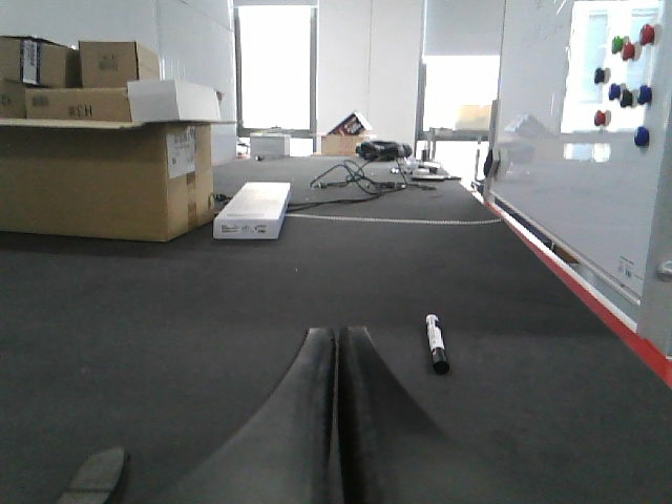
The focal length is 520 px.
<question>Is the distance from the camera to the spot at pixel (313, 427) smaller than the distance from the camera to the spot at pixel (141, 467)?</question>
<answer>Yep</answer>
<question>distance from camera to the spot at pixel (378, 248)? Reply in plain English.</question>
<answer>The distance between the lens and the spot at pixel (378, 248) is 109 cm.</answer>
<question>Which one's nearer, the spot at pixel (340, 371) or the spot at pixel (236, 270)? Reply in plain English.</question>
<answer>In this photo, of the spot at pixel (340, 371) and the spot at pixel (236, 270), the one closer to the camera is the spot at pixel (340, 371).</answer>
